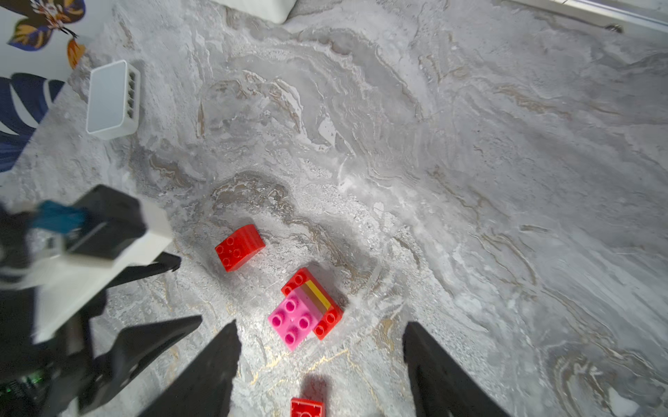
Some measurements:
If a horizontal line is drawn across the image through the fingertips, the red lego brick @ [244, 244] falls above it.
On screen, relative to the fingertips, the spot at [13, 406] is lower.
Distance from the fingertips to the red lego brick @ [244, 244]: 196 mm.
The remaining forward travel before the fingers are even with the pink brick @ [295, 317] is 68 mm.
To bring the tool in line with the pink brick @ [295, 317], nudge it left.
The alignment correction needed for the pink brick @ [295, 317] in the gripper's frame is 24 mm to the left and 73 mm down.
